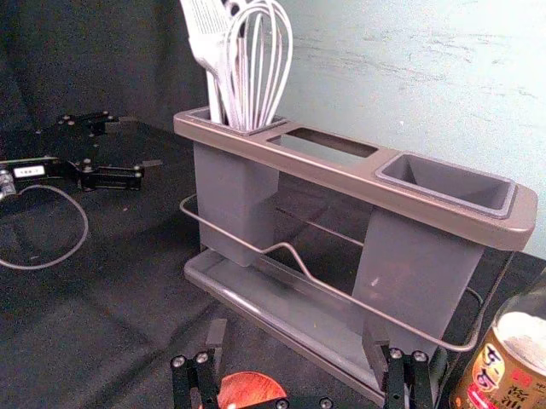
Query: Now find how far the bowl at pixel (249, 389) is from the surface at (475, 148).
1) 8.7cm
2) 16.9cm
3) 63.7cm
4) 32.8cm
Result: 3
Query: Now find how far the surface at (142, 367) is from the surface at (14, 288).
1) 32.5cm
2) 3.6cm
3) 15.7cm
4) 7.5cm
Result: 3
Query: Now find how far the surface at (402, 259) is from the surface at (404, 166).
1) 5.9cm
2) 3.8cm
Result: 1
Query: Now find how far the surface at (66, 227) is from the surface at (117, 256).
1) 28.7cm
2) 8.9cm
3) 16.0cm
Result: 2
Query: Would the surface at (14, 288) be more than 56cm from the camera in this shot?
1) No
2) Yes
Result: 1
